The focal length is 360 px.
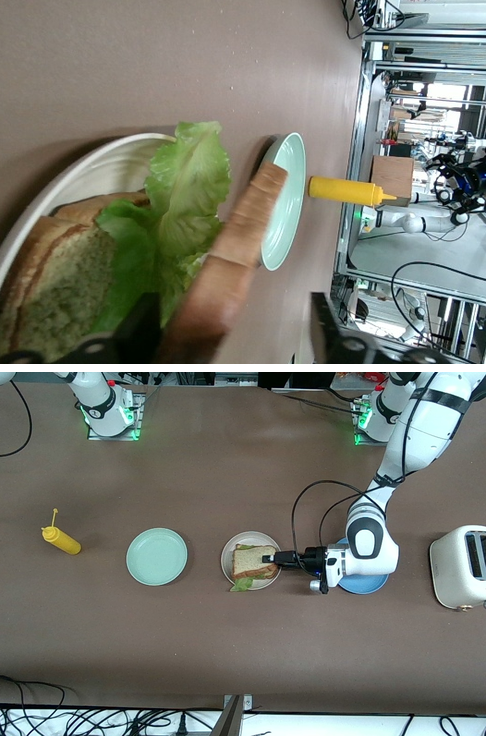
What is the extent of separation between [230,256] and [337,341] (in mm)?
56

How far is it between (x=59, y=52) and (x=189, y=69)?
124mm

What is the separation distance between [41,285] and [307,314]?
3.236 feet

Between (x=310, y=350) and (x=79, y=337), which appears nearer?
(x=79, y=337)

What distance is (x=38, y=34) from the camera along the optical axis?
173 mm

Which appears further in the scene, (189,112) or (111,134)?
(189,112)

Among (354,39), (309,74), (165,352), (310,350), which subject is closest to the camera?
(165,352)

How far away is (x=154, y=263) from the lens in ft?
0.734

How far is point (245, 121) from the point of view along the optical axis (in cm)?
41.6

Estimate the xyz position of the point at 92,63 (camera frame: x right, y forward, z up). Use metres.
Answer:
(-0.085, 0.205, 0.068)

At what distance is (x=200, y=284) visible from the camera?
0.142 metres

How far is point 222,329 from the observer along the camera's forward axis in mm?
132

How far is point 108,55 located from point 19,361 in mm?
167

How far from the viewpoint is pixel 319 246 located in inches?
41.42

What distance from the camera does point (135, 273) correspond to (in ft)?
0.704

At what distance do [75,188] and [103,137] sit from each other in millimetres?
39

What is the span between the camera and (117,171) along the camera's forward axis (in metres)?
0.225

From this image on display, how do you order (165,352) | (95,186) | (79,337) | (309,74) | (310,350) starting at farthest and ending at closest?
1. (310,350)
2. (309,74)
3. (95,186)
4. (79,337)
5. (165,352)

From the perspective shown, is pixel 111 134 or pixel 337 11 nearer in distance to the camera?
pixel 111 134

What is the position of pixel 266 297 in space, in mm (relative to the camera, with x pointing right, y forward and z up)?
(40, 609, -194)

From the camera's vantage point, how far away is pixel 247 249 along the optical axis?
0.521ft

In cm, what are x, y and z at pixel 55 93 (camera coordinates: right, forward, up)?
(-9.7, 18.7, 4.6)

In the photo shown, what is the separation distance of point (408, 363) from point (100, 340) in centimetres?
9.5
